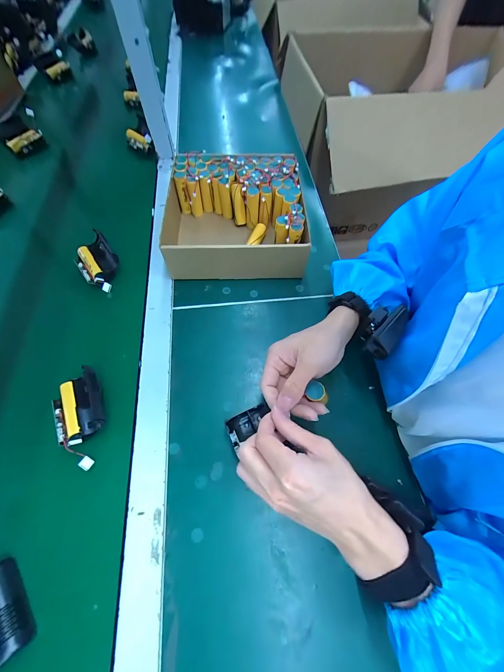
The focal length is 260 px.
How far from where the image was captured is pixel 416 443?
287 mm

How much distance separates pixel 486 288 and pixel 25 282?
105.4 centimetres

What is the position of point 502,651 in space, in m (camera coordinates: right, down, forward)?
(0.161, 0.202, 0.169)

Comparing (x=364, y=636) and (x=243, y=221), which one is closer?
(x=364, y=636)

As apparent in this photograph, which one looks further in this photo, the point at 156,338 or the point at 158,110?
the point at 158,110

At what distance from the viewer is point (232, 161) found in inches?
18.83

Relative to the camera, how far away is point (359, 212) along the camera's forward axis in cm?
79.2

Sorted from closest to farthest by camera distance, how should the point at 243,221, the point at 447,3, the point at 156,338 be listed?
the point at 156,338 < the point at 243,221 < the point at 447,3

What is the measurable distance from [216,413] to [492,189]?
1.175 feet

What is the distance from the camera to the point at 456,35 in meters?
0.734

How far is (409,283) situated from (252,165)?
13.52 inches

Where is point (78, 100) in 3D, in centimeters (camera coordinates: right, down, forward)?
(-60.0, -81.5, 91.5)

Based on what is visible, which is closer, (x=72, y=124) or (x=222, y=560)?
(x=222, y=560)

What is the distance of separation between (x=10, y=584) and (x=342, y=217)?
0.959m

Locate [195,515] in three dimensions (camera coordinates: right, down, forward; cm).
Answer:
(-6.4, 20.3, 30.0)

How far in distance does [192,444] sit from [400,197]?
0.860 m

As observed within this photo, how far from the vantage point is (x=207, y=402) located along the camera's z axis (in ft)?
1.188

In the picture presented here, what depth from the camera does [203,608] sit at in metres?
0.264

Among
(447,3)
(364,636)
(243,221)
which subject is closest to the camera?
(364,636)

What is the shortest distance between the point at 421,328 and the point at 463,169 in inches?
6.77

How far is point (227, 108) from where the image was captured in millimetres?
728

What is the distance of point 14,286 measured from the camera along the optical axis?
0.790m

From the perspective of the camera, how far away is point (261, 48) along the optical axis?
3.256 ft
